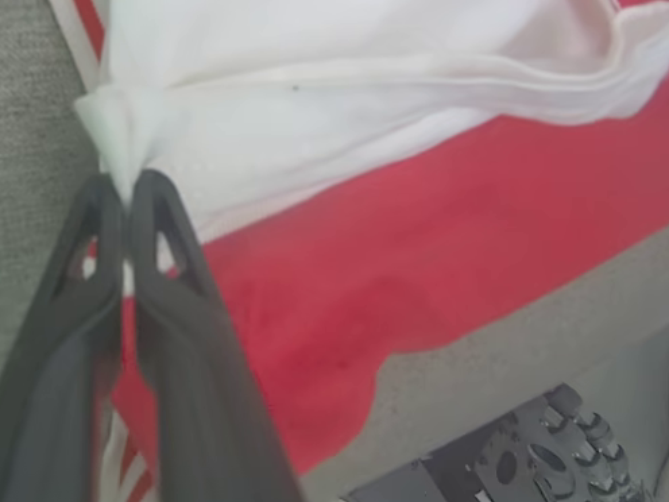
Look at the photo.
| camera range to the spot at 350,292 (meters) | 0.182 |
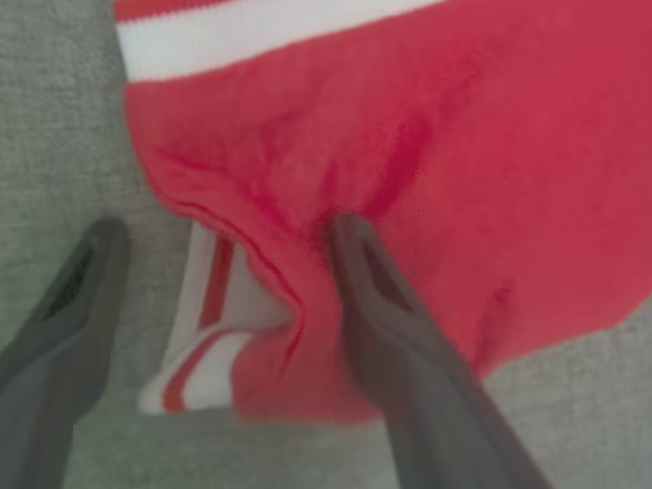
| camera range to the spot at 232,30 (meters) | 0.094 |
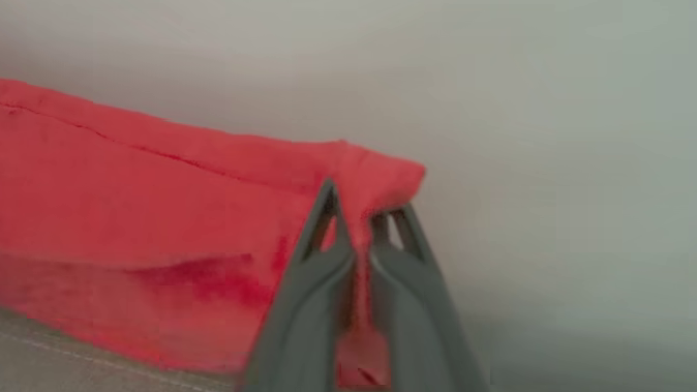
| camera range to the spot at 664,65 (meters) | 0.184 |
